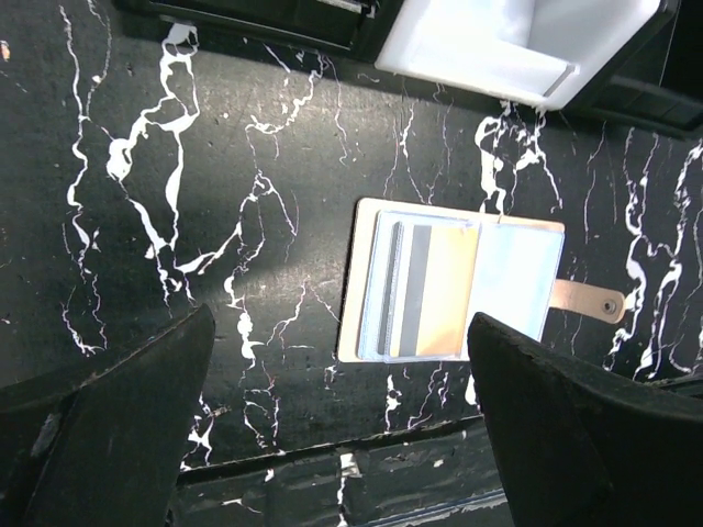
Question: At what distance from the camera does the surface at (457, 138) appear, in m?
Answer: Around 0.27 m.

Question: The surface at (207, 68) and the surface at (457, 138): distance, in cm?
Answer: Around 15 cm.

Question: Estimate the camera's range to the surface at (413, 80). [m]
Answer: Around 0.25 m.

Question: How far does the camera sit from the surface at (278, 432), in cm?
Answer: Around 27 cm.

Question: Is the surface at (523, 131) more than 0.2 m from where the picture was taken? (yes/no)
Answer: Yes.

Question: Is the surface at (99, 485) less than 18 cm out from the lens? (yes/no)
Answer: Yes.

